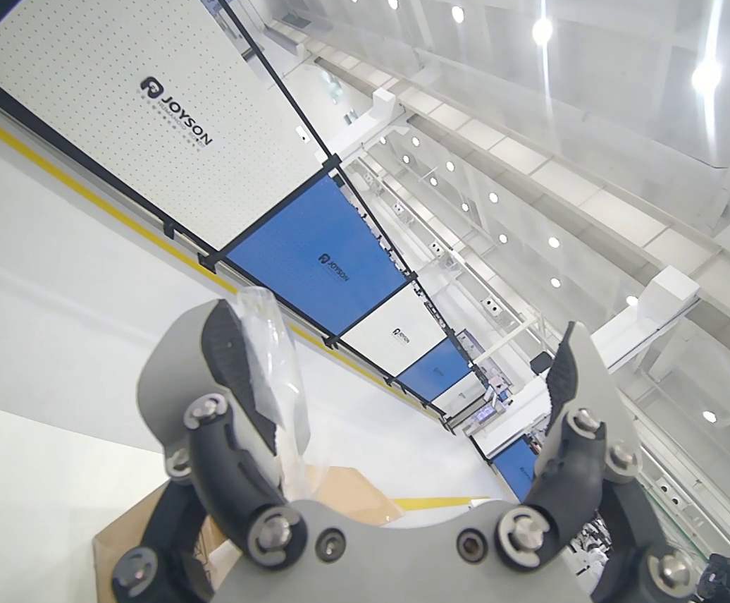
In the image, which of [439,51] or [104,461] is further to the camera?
[439,51]

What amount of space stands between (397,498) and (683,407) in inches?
478.77

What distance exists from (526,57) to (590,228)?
489.6 cm

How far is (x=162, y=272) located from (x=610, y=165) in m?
10.280

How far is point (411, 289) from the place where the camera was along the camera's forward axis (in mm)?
3412

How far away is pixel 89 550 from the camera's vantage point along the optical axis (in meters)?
0.348

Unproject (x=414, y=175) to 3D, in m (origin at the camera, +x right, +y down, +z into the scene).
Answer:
(2.022, -5.102, 13.602)

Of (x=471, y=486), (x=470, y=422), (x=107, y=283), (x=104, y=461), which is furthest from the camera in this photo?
(x=470, y=422)

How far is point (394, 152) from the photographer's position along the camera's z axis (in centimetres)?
1394.4

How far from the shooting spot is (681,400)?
9216 mm

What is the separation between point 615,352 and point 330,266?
757.9cm

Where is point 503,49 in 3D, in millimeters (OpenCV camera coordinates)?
(3757, -6961, 8774)

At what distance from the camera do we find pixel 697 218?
6822 millimetres

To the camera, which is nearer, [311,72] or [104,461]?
[104,461]

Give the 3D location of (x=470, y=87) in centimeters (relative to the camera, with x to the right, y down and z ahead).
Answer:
(338.9, -699.6, 1060.3)

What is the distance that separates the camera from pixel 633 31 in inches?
228.66

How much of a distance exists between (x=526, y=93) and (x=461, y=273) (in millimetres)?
5913

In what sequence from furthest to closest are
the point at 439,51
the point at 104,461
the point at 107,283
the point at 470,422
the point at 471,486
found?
the point at 439,51, the point at 470,422, the point at 471,486, the point at 107,283, the point at 104,461

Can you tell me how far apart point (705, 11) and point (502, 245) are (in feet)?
26.689

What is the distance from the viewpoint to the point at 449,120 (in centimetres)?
1155.9

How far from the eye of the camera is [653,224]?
23.209 ft

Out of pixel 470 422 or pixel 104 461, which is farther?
pixel 470 422

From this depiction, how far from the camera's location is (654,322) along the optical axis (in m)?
6.893
